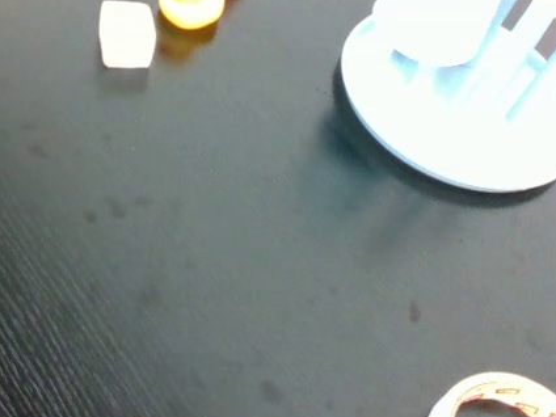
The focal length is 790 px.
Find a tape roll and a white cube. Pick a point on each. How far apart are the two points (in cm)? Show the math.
Tape roll: at (516, 391), depth ≈ 46.8 cm
White cube: at (125, 25), depth ≈ 56.8 cm
Offset in the image plane ≈ 34.2 cm
Depth offset = 56.8 − 46.8 = 10.0 cm
Distance = √(offset in the image plane² + depth offset²) = √(34.2² + 10.0²) = 35.6 cm
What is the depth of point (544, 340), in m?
0.509
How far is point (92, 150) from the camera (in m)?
0.520
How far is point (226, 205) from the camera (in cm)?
51.6
